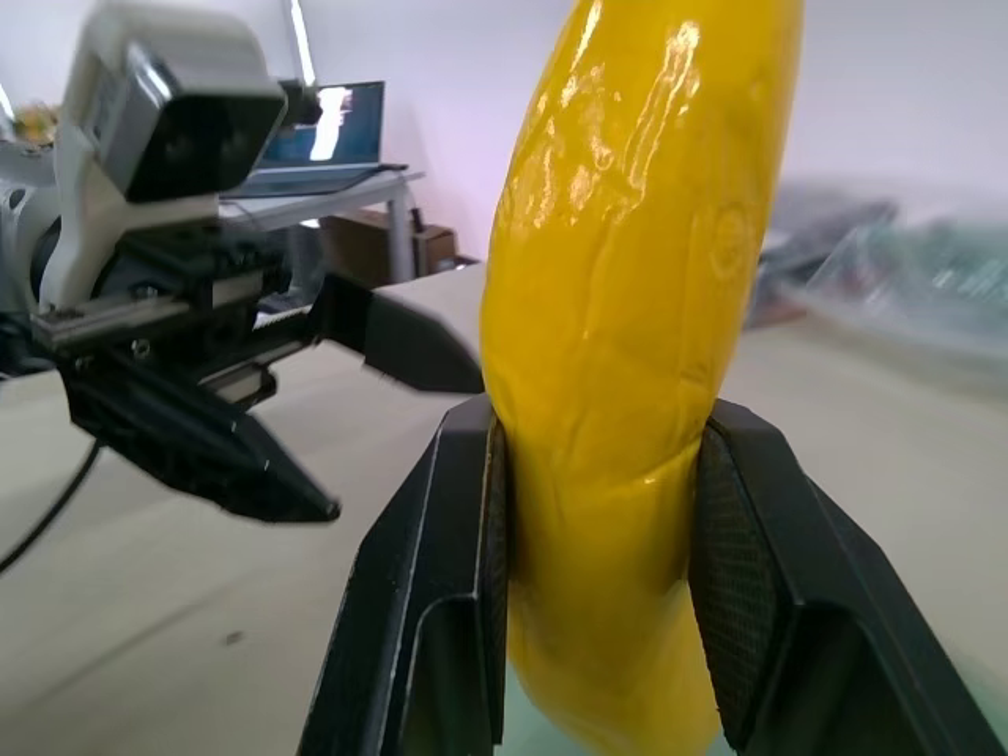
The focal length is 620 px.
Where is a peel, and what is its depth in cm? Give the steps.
Location: (632, 300)
Opposite edges: (481, 351), (720, 380)
Size in the image = √((720 - 481)² + (380 - 351)²) = 241 px
Physical size ≈ 2.8 cm
Distance from the camera = focal length × physical size / size in the image = 620 × 2.8 / 241 = 7.2 cm
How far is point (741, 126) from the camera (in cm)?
6.5
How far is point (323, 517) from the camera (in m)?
0.131
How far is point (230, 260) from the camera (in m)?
0.180
